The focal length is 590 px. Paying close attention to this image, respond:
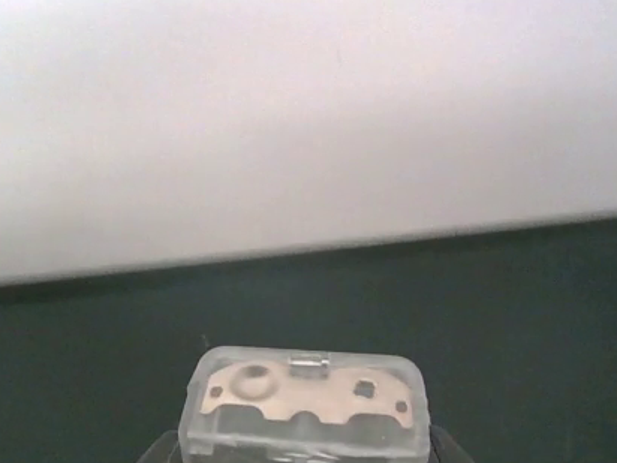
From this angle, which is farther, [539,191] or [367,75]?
[539,191]

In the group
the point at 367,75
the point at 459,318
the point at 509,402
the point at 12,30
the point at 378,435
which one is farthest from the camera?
the point at 459,318

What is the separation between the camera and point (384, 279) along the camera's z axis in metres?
0.51

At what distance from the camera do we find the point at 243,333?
0.47 metres

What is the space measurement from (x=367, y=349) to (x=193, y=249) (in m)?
0.17

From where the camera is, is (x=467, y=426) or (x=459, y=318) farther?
(x=459, y=318)

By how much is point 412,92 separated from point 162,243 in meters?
0.24

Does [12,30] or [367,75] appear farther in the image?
[367,75]

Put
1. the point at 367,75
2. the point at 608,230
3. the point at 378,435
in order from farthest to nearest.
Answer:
the point at 608,230 → the point at 367,75 → the point at 378,435

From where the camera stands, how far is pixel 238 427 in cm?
7.5

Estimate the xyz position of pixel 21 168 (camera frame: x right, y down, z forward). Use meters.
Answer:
(-0.205, -0.045, 0.412)

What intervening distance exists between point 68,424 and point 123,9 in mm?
293

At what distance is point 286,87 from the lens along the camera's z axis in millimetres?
394

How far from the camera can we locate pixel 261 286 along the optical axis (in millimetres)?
504

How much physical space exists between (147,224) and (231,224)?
0.07 m

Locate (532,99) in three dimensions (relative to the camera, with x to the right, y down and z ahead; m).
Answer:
(0.163, -0.095, 0.437)

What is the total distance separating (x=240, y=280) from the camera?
0.51 m

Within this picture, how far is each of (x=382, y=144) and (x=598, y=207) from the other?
242 mm

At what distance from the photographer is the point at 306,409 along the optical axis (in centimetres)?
7.6

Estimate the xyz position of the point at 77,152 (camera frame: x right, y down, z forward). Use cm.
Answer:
(-16.3, -5.6, 40.9)

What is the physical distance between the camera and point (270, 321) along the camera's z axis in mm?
482

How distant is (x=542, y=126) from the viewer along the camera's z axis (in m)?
0.46

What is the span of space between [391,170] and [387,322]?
0.407 ft
